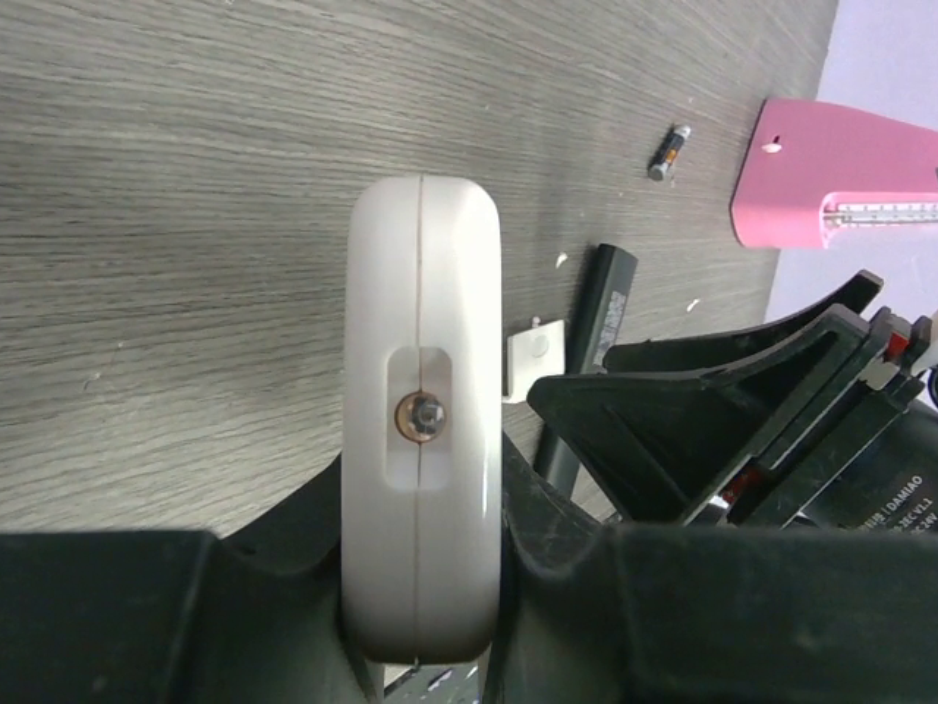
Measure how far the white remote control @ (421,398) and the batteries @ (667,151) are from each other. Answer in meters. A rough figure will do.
Somewhere around 0.35 m.
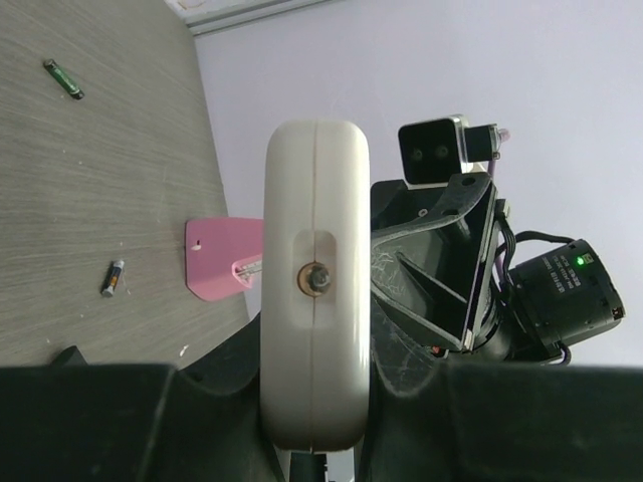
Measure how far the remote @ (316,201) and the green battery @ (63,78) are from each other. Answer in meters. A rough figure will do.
Somewhere around 0.45 m.
